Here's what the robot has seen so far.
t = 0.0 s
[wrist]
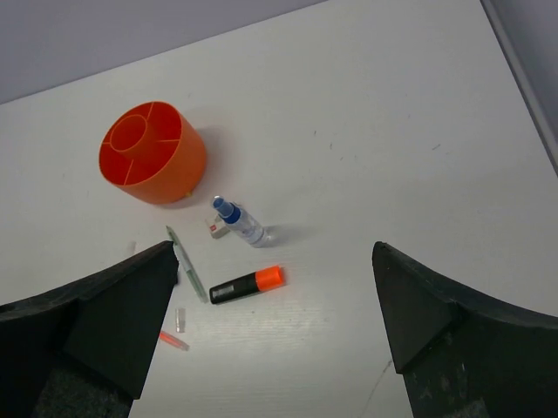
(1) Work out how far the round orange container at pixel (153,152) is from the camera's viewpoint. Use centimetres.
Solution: 50.1 cm
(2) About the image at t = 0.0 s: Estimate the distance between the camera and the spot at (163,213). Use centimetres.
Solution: 56.3 cm
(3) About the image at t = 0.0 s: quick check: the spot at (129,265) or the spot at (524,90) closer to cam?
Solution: The spot at (129,265)
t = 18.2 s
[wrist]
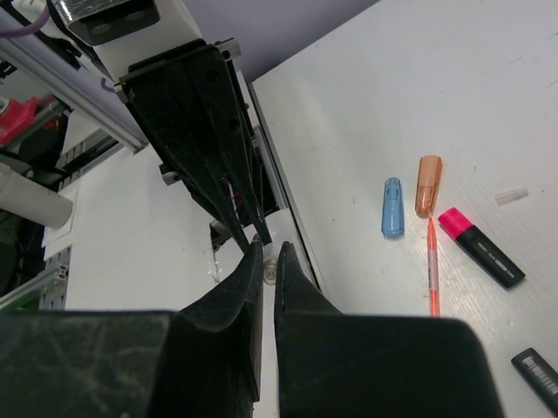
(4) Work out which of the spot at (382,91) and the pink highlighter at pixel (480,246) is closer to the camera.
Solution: The pink highlighter at pixel (480,246)
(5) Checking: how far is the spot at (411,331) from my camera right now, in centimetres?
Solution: 3.2 cm
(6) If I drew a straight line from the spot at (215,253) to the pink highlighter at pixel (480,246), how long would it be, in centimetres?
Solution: 38.2 cm
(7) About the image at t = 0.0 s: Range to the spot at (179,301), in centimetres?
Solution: 49.4 cm
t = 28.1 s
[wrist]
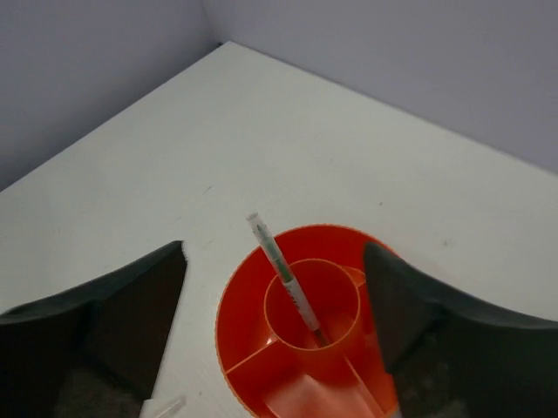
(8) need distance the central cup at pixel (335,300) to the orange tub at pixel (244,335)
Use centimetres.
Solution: 7.9 cm
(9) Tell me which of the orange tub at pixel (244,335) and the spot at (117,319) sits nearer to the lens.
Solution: The spot at (117,319)
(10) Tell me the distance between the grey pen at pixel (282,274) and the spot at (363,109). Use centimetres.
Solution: 34.2 cm
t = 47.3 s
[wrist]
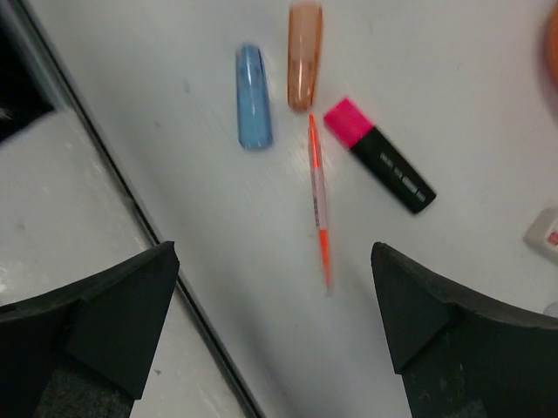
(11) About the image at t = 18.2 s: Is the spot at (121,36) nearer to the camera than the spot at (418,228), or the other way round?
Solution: The spot at (121,36)
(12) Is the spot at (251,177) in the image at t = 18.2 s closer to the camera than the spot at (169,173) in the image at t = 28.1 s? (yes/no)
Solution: Yes
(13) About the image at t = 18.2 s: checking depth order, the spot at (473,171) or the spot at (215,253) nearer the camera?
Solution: The spot at (473,171)
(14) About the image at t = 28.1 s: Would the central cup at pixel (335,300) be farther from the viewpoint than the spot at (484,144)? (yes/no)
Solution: No
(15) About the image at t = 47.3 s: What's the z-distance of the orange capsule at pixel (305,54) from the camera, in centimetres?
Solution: 26.9 cm
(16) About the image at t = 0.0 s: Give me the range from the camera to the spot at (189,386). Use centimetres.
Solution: 44.4 cm
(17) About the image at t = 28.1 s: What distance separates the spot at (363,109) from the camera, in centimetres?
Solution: 49.0 cm
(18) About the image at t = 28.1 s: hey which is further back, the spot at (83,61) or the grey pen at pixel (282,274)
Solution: The spot at (83,61)
